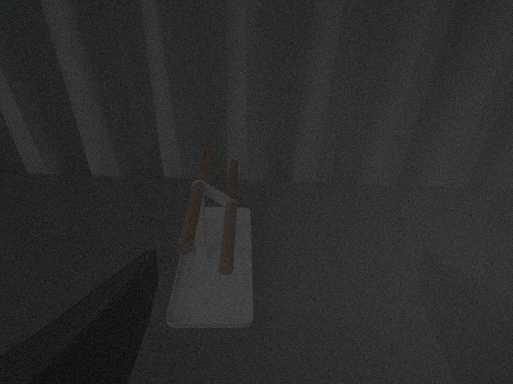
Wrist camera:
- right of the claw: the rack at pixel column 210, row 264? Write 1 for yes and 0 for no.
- 0
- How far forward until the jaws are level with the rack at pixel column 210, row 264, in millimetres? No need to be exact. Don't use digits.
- Two hundred eighty-six millimetres.
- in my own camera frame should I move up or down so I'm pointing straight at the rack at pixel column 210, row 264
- Down.
